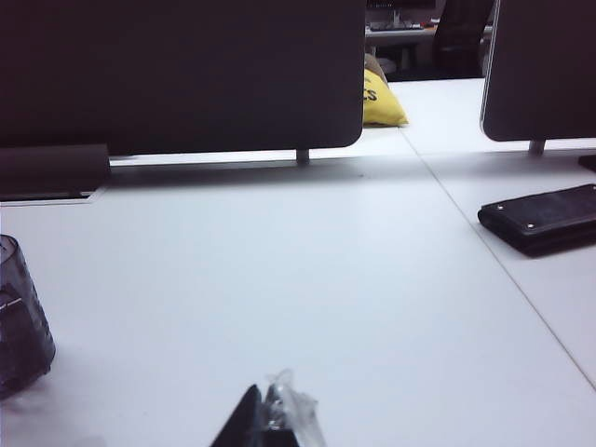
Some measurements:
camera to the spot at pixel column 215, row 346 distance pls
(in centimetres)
34.1 centimetres
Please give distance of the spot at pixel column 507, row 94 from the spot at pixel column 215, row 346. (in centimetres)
59.1 centimetres
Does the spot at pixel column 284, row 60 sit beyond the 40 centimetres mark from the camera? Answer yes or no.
yes
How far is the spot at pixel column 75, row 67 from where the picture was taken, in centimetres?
65.3 centimetres
